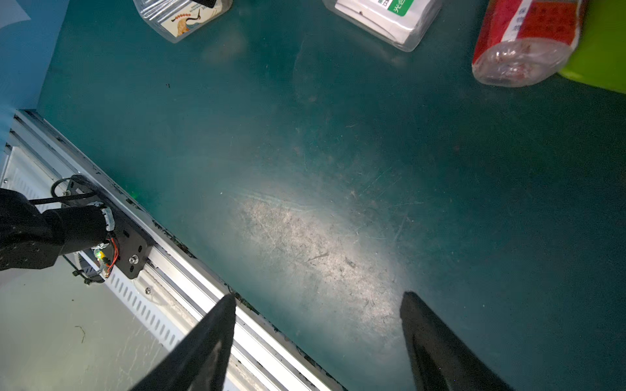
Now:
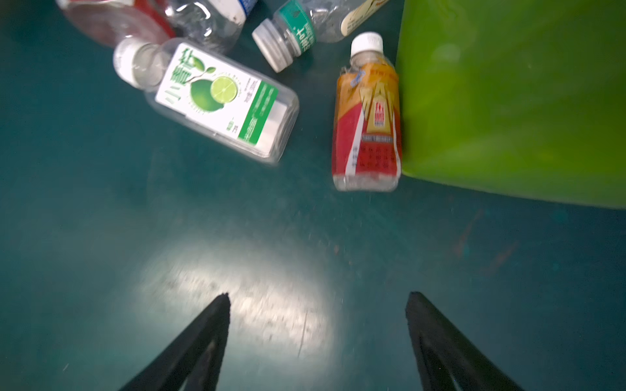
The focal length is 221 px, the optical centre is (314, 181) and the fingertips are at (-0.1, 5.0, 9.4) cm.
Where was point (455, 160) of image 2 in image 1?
out of view
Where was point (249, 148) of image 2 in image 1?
[393, 25]
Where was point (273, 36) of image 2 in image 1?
out of view
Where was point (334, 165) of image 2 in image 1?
[483, 41]
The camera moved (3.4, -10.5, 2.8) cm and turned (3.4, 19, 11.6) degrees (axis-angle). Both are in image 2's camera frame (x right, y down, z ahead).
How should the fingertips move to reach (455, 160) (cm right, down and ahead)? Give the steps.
Match in image 1: out of view, so can't triangulate
Depth ≈ 14.6 cm
Right of the camera = (x - centre x) * depth / focal length = (455 - 314) * 14.6 / 221 = 9.3 cm
Down from the camera = (y - centre y) * depth / focal length = (160 - 181) * 14.6 / 221 = -1.4 cm
From the fingertips = (right, down, depth) - fingertips = (9.3, -1.4, 14.6) - (-0.1, 5.0, 9.4) = (9.4, -6.4, 5.2) cm
Would closing now pinch that exact spot? no
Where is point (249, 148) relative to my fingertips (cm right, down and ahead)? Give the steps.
Match in image 1: (393, 25)
Lens distortion: small
Without the rotation = (393, 25) rotated by (-3.4, -19, -11.6) degrees = (287, 45)
Shift in y = 45 - 148 = -103 px
Pixels from centre = 45 - 181 = -136 px
Depth = (focal length * move down - pixels from centre * move ahead) / shift = (221 * (-10.5) - (-136) * 2.8) / (-103) = (-2320.5 - (-380.8)) / (-103) = -1939.7 / (-103) = 18.8 cm
Right of the camera ≈ -5.5 cm
Down from the camera ≈ -2.6 cm
From the fingertips = (right, down, depth) - fingertips = (-5.5, -2.6, 18.8) - (-0.1, 5.0, 9.4) = (-5.4, -7.6, 9.4) cm
Would closing now pinch that exact spot? no
